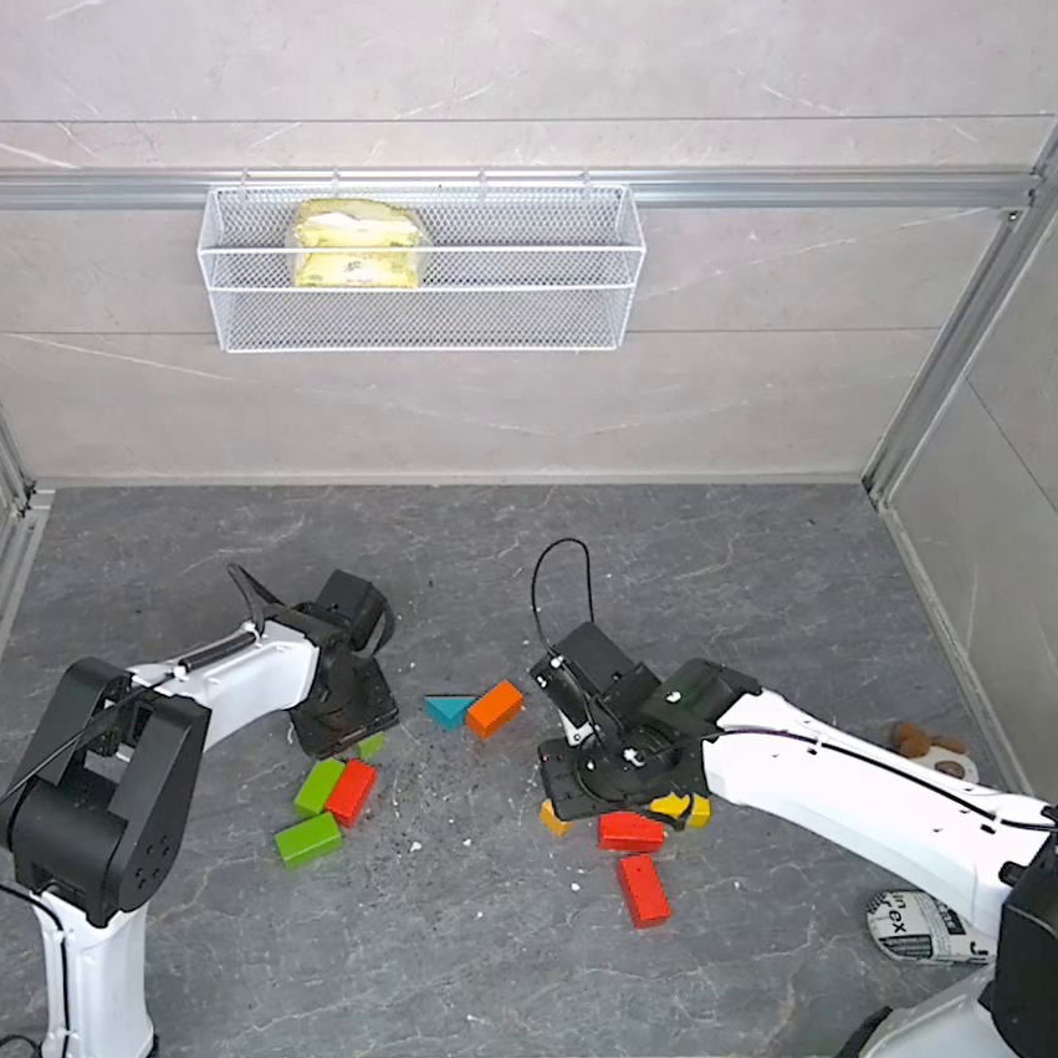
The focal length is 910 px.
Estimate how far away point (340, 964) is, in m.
0.840
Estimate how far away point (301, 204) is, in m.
0.925
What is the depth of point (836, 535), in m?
1.183
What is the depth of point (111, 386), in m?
1.151
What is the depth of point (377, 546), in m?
1.169
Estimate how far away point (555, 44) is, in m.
0.843
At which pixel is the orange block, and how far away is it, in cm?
(497, 708), 98.1 cm
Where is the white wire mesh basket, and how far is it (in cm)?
(496, 277), 90.1 cm
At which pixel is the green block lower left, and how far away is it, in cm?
(299, 844), 88.8 cm
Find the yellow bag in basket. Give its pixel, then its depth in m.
(342, 244), 0.892 m
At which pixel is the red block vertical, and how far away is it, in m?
(645, 897), 0.868 m
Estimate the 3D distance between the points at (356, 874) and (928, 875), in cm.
54.2
